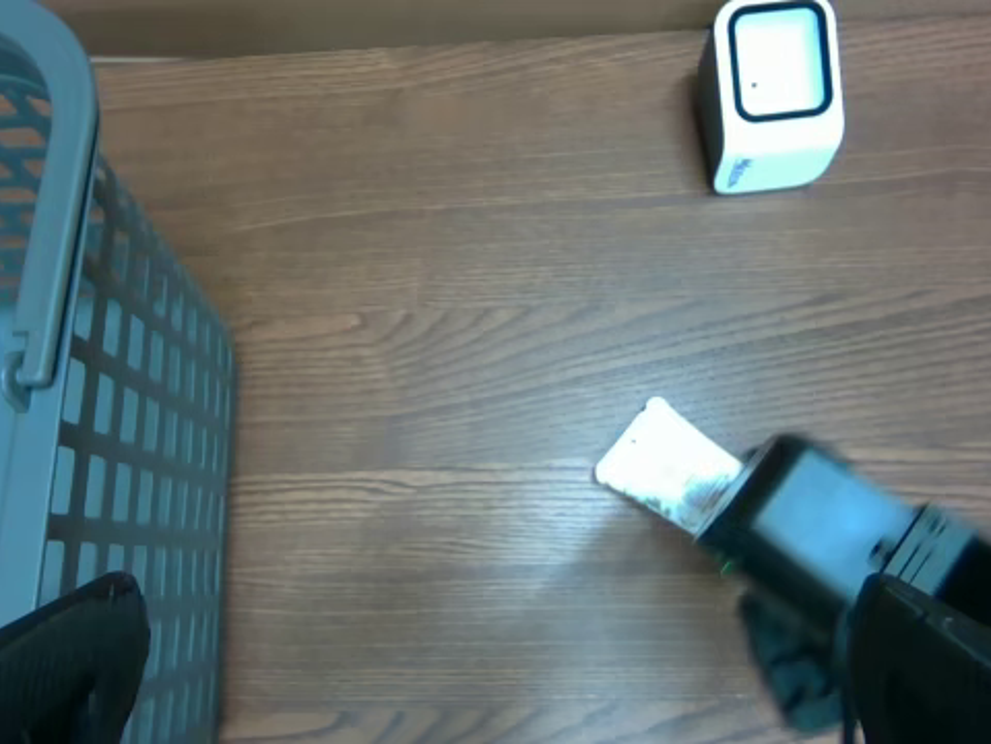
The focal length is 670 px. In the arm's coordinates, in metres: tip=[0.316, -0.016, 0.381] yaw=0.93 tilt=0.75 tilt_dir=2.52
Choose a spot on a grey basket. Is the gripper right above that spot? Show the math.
Grey basket: pixel (32, 368)
Where the gripper would land: (493, 584)
Gap right in the picture ~ -0.157 m
Gap up in the picture ~ 0.070 m
Picture right, in the arm's axes = (cos(yaw), sin(yaw)) = (cos(0.93), sin(0.93)) = (0.598, 0.802)
Picture up, in the arm's axes = (-sin(yaw), cos(yaw)) = (-0.802, 0.598)
Move = gap right * picture right + gap up * picture up = -0.157 * (0.598, 0.802) + 0.070 * (-0.802, 0.598) = (-0.150, -0.084) m
Goal = tip + move = (0.316, -0.016) + (-0.150, -0.084) = (0.166, -0.100) m
Distance to move = sqrt((-0.150)**2 + (-0.084)**2) = 0.172 m
Lined up (within 0.02 m)? 0.172 >= 0.02, so no
